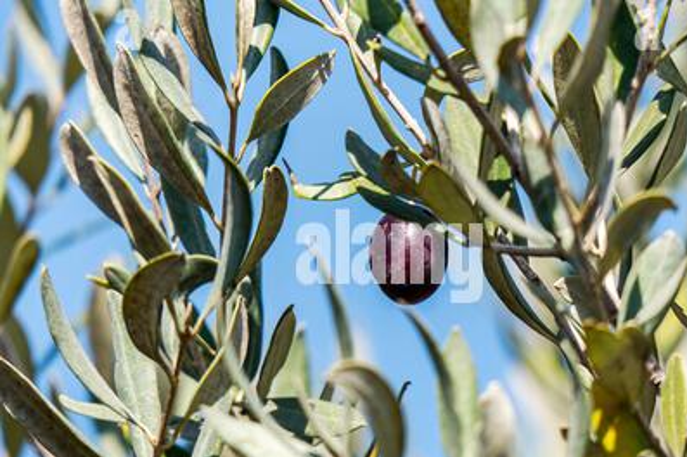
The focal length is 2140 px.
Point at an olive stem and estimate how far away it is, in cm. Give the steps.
Position in the image: (528, 251)
Endpoints: (490, 246), (565, 255)
Span in the image = √((565 − 490)² + (255 − 246)²) = 76 px
True span ≈ 1.5 cm
Distance from the camera = focal length × true span ÷ span in the image = 2140 × 1.5 ÷ 76 = 42.2 cm
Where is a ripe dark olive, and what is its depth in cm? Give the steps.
Position in the image: (407, 260)
Endpoints: (388, 215), (424, 300)
Span in the image = √((424 − 388)² + (300 − 215)²) = 92 px
True span ≈ 2.3 cm
Distance from the camera = focal length × true span ÷ span in the image = 2140 × 2.3 ÷ 92 = 53.5 cm
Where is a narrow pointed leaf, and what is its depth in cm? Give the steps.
Position in the image: (75, 348)
Endpoints: (40, 279), (123, 416)
Span in the image = √((123 − 40)² + (416 − 279)²) = 160 px
True span ≈ 3.6 cm
Distance from the camera = focal length × true span ÷ span in the image = 2140 × 3.6 ÷ 160 = 48.1 cm
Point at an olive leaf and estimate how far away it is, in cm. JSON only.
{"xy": [459, 416], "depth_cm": 39.4}
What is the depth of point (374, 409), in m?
0.39
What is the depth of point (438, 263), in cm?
51.3
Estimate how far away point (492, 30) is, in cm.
39.4
